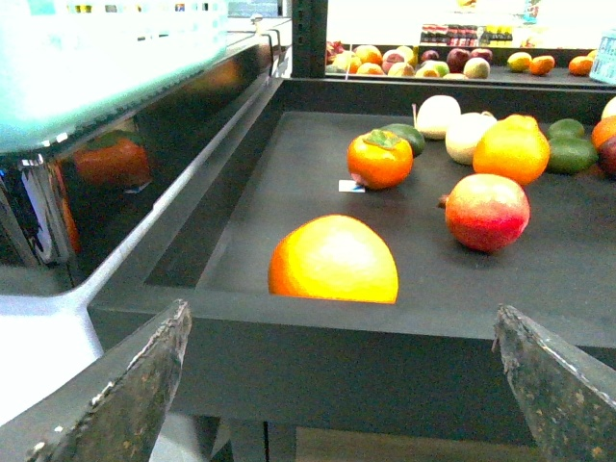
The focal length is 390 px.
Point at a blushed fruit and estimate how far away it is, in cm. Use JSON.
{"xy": [332, 261], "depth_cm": 25.1}
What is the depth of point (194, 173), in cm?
39.1
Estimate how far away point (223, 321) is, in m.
0.209
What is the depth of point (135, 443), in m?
0.076
